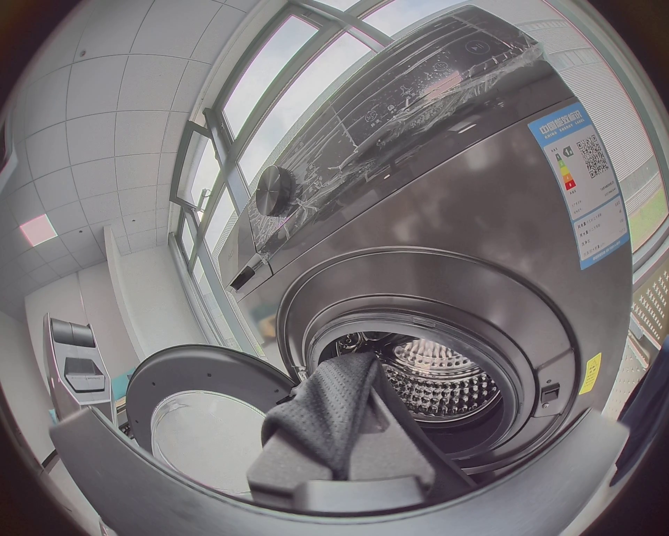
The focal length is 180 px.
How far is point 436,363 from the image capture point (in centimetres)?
44.1

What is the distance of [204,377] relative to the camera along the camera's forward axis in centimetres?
25.6

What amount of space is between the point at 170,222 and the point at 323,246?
4351 millimetres

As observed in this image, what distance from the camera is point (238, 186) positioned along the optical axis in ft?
4.68

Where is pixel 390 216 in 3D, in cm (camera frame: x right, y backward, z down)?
(4.6, -14.2, -4.2)

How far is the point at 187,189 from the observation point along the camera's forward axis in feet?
7.03

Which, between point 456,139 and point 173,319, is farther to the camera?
point 173,319

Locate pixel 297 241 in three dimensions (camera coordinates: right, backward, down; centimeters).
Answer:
(-4.4, -20.7, -3.0)

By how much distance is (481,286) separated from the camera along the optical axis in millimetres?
121

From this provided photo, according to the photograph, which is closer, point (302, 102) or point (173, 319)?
point (302, 102)

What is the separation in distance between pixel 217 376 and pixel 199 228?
2792 millimetres

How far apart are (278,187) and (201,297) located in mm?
4028

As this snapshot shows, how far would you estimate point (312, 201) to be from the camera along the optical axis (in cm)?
17.3

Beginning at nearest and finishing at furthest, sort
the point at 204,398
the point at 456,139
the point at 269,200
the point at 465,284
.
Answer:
the point at 456,139 → the point at 465,284 → the point at 269,200 → the point at 204,398

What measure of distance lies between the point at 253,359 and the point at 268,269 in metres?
0.19

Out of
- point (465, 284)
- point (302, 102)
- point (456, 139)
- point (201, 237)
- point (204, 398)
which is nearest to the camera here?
point (456, 139)

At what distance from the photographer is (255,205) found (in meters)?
0.24

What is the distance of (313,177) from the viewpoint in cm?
16.5

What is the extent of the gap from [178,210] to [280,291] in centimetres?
389.9

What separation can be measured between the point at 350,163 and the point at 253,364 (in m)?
0.36

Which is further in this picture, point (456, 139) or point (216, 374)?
point (216, 374)

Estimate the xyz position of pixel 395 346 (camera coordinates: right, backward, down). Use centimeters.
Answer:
(19.7, -54.1, 25.6)

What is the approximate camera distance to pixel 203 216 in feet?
6.89
